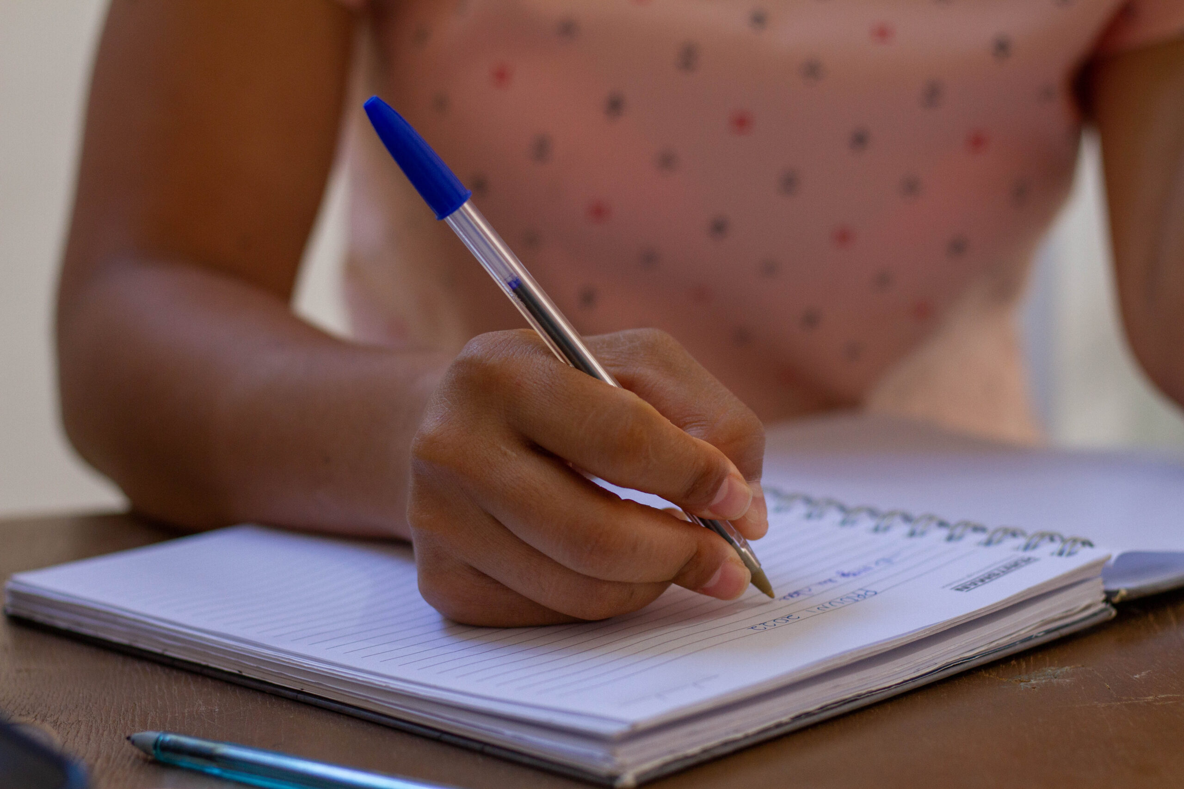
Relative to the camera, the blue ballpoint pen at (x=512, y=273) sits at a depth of 32 cm.
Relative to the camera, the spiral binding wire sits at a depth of 38 cm.
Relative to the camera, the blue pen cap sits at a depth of 32 cm.
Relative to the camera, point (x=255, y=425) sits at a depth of 43 cm.
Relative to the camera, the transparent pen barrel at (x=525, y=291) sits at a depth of 32 cm.
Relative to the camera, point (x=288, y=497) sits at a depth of 42 cm.
